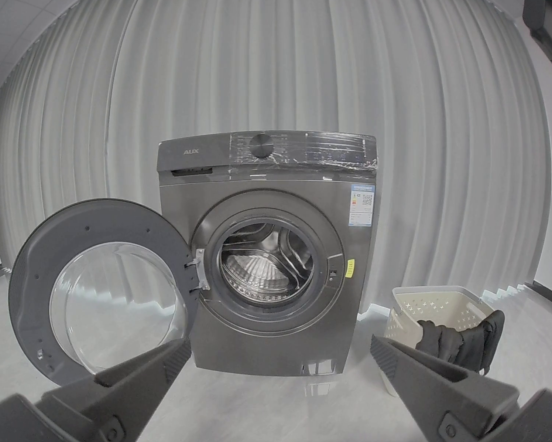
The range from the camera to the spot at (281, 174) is 47.4 centimeters.
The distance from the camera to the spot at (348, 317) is 54.0 centimeters.
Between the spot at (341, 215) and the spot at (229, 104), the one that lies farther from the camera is the spot at (229, 104).
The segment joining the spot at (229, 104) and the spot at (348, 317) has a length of 108.9 centimeters.
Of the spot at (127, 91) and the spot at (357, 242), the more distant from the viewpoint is the spot at (127, 91).
